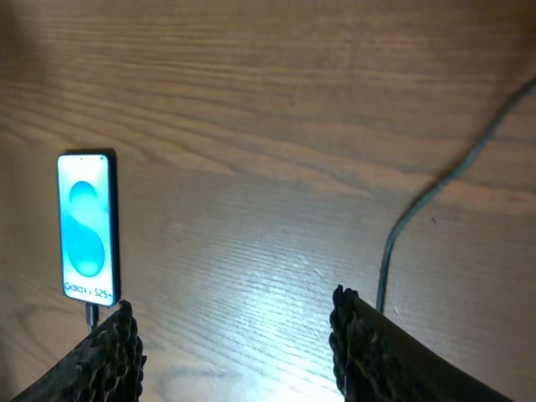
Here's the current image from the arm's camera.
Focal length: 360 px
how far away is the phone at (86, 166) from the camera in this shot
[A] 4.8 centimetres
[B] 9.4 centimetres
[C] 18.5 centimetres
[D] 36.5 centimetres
[D]
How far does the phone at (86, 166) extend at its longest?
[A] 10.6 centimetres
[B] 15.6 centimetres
[B]
